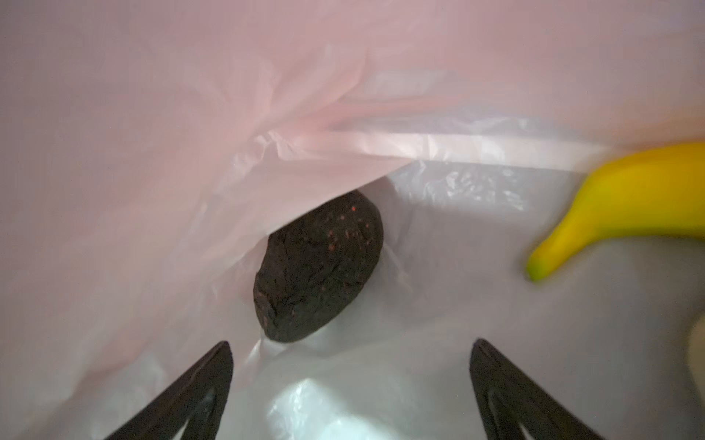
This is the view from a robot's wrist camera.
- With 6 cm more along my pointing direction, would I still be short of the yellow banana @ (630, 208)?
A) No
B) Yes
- A)
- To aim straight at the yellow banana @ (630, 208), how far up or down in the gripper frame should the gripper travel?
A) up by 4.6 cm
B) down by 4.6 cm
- A)
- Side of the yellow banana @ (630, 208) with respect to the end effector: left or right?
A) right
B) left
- A)
